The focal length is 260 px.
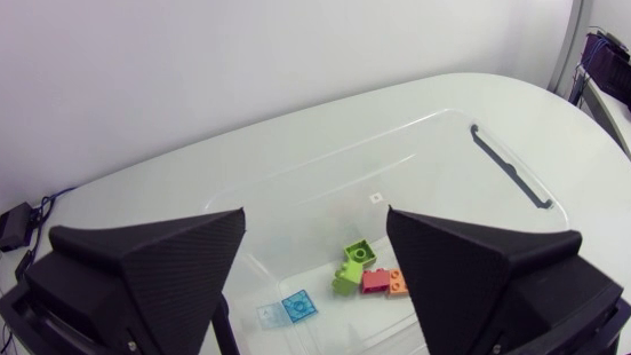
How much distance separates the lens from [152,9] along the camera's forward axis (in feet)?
0.964

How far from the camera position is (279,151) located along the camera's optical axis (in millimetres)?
477

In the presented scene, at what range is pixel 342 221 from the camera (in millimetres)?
283

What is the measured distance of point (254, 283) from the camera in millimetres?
303

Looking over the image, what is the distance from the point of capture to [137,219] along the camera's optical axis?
1.306 feet

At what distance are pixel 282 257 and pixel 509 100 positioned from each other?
2.167 ft

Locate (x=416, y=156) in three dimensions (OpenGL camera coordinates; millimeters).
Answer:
(108, 21, -263)

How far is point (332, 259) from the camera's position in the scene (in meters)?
0.336

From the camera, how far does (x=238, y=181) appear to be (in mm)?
440

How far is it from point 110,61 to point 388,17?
0.561 metres

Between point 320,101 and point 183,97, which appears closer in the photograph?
point 183,97

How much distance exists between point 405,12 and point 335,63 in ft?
0.662

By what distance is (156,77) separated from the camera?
1.266 feet

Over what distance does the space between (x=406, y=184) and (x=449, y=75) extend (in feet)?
1.660

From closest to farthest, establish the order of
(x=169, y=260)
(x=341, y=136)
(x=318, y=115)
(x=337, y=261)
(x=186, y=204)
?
(x=169, y=260)
(x=337, y=261)
(x=186, y=204)
(x=341, y=136)
(x=318, y=115)

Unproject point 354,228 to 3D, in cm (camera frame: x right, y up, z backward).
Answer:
(4.7, -6.1, -30.4)

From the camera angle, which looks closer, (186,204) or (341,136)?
(186,204)

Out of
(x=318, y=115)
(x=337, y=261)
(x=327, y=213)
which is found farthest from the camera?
(x=318, y=115)

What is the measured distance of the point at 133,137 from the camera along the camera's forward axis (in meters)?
0.453

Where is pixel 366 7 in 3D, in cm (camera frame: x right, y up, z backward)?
(10.3, 33.4, -42.7)

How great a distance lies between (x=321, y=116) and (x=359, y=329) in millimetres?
406

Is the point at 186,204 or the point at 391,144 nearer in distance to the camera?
the point at 391,144

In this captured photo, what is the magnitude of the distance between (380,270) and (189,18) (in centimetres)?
47.3
